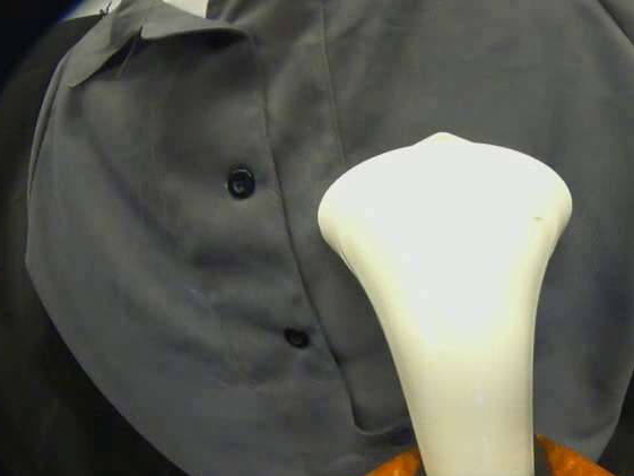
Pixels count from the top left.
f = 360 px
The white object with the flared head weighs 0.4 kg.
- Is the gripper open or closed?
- It looks closed around the white object, though only the orange tips are in view.
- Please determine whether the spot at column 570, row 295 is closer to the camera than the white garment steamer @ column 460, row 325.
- Nope
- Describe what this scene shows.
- A dark grey garment with a collar and dark buttons fills most of the view. In front of it is a smooth white object with a wide, flared head and a narrower body. Parts of something orange show on either side of the white object at the bottom edge.
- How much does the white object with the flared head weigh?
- 0.4 kg
